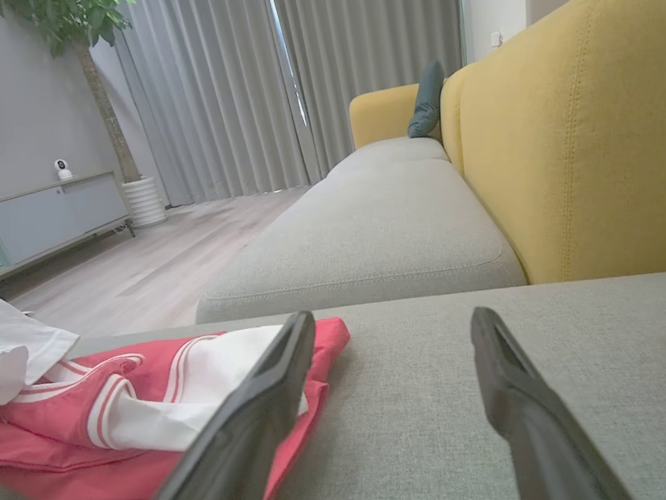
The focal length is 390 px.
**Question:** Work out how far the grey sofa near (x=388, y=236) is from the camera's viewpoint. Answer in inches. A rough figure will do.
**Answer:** Around 27 in.

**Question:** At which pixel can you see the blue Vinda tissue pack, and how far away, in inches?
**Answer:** I can't tell, because I don't see any blue Vinda tissue pack.

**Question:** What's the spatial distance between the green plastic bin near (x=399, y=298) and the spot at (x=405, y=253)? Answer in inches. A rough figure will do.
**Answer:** I don't see a green plastic bin.

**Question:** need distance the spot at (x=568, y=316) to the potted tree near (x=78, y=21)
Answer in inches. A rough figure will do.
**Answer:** Close to 154 in.

